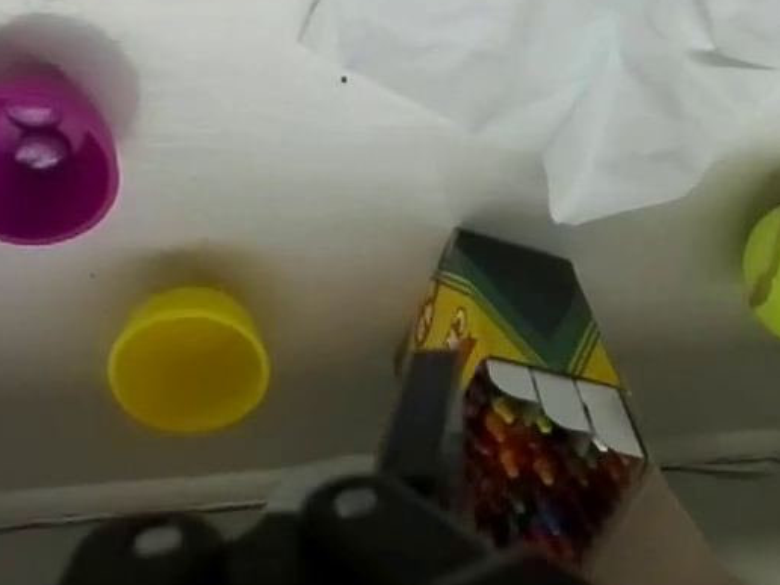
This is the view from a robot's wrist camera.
Would a person carrying the yellow cup at pixel (188, 360) over to the purple cup at pixel (23, 154) have to move it toward the right or the left side of the photo? Return JSON. -> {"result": "left"}
Fingers open to 8 centimeters. Is the yellow cup at pixel (188, 360) too wide for them? Return JSON. -> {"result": false}
